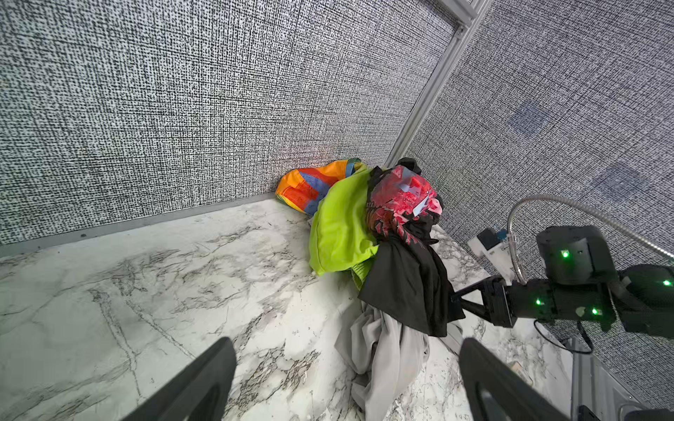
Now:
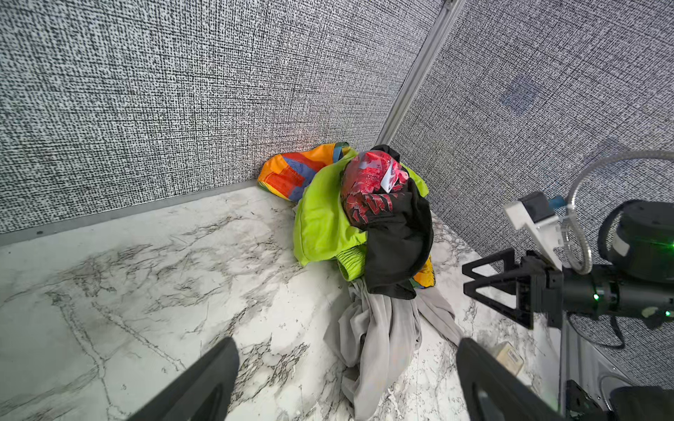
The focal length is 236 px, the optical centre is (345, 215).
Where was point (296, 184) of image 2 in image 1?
[310, 198]
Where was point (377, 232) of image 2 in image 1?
[390, 245]
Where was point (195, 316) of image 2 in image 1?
[215, 318]
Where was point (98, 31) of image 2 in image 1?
[150, 63]
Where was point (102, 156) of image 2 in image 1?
[141, 169]
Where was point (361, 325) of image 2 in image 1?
[372, 333]
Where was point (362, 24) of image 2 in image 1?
[377, 52]
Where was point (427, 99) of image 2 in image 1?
[437, 119]
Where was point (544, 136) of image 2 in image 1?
[553, 158]
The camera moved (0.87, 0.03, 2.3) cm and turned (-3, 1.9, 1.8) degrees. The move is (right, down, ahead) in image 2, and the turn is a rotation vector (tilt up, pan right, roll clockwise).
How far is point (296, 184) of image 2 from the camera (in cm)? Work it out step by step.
Match in image 1: (310, 198)
Lens distortion: small
Without the rotation = (310, 198) rotated by (3, -1.9, -1.8) degrees = (301, 187)
Parallax in x = 301 − 296 = 5 px, too small to triangulate
Estimated depth ≈ 52.2 cm
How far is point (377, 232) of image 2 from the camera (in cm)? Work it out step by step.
Match in image 1: (390, 245)
Lens distortion: small
Without the rotation = (390, 245) rotated by (3, -1.9, -1.8) degrees = (382, 231)
Parallax in x = 382 − 377 = 5 px, too small to triangulate
Estimated depth ≈ 38.4 cm
